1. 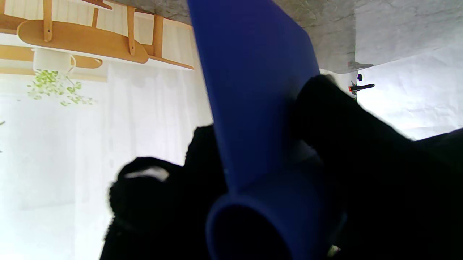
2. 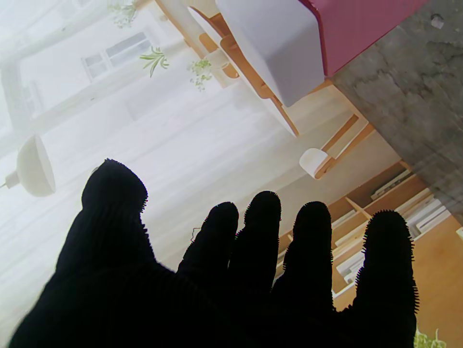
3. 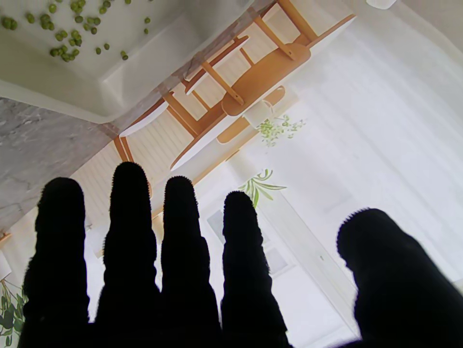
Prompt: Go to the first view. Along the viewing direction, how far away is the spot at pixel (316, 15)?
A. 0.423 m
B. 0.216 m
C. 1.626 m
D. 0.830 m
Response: A

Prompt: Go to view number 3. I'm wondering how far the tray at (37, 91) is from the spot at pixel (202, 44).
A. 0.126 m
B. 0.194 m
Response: B

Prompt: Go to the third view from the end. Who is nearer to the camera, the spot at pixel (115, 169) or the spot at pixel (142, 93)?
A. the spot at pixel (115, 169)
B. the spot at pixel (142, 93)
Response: A

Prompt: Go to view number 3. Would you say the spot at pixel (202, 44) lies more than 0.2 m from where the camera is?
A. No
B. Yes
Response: B

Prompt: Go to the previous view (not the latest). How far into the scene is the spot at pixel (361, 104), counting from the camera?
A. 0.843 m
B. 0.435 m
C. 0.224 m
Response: B

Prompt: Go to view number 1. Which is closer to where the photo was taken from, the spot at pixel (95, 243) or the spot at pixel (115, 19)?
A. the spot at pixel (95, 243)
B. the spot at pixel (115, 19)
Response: A

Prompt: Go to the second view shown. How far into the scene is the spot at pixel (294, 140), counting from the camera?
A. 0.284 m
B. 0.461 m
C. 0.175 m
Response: B

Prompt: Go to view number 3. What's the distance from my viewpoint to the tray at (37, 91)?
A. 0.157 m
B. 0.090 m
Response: A

